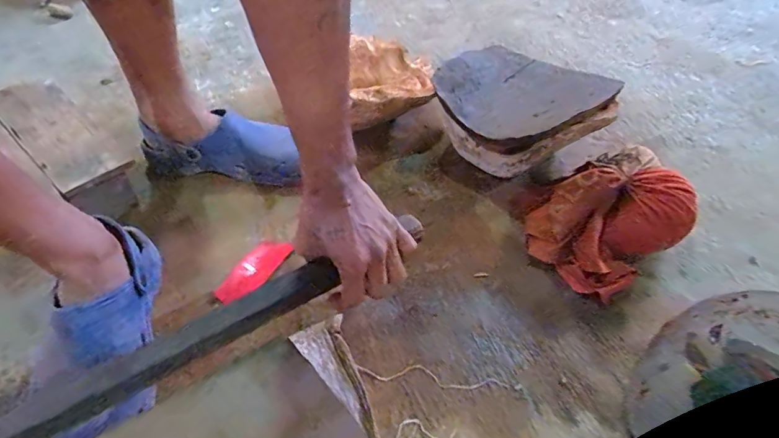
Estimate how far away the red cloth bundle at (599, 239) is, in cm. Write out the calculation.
Edges: (558, 274), (680, 173)
Real size ≈ 21.6 cm
Size in the image = √((680 - 558)² + (274 - 173)²) = 158 px
Focal length ≈ 430 px
Distance = focal length × real size / size in the image = 430 × 21.6 / 158 = 58.8 cm
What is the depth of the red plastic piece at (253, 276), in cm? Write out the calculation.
Edges: (222, 303), (284, 242)
Real size ≈ 11.5 cm
Size in the image = √((284 - 222)² + (303 - 242)²) = 87 px
Distance = focal length × real size / size in the image = 430 × 11.5 / 87 = 56.8 cm
